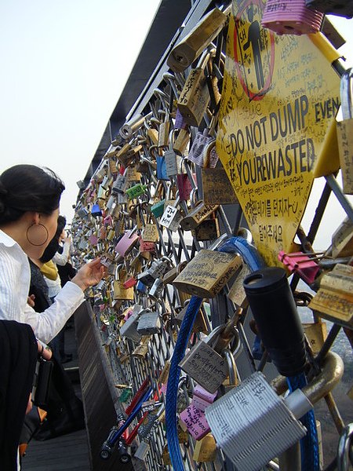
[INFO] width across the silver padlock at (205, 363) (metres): 0.038
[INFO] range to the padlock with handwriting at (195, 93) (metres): 0.666
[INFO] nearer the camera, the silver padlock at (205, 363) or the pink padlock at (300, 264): pink padlock
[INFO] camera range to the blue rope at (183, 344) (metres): 0.696
